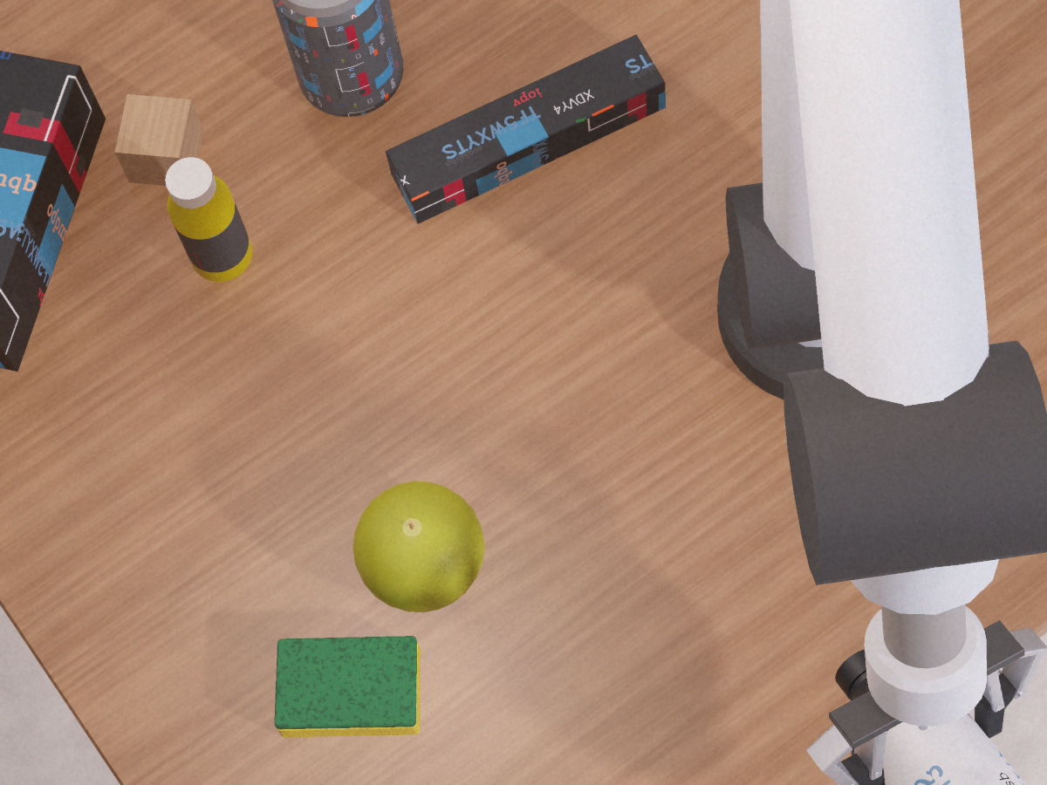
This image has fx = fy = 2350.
what depth is the sponge @ [348, 686] at
Give it in meters.

1.45

What depth would a depth sensor at the camera report for the block @ [156, 137]? Give it in meters.

1.58

If I'm looking through this camera, how far away is the bottle @ [207, 221]? Give it in meters.

1.51

